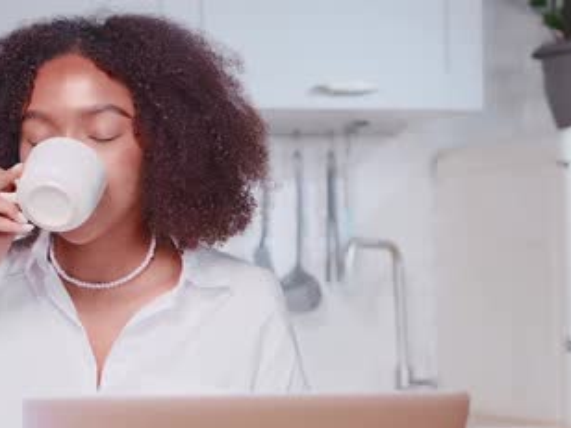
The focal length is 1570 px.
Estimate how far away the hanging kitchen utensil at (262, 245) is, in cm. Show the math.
Edges: (262, 181), (265, 268)
Actual size ~ 21.4 cm
Size in the image = sqrt((265 - 262)**2 + (268 - 181)**2) = 87 px
Depth = focal length * actual size / size in the image = 1570 * 21.4 / 87 = 386.2 cm
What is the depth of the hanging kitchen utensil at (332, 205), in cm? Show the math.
Edges: (327, 150), (335, 282)
Actual size ~ 32.9 cm
Size in the image = sqrt((335 - 327)**2 + (282 - 150)**2) = 132 px
Depth = focal length * actual size / size in the image = 1570 * 32.9 / 132 = 391.3 cm
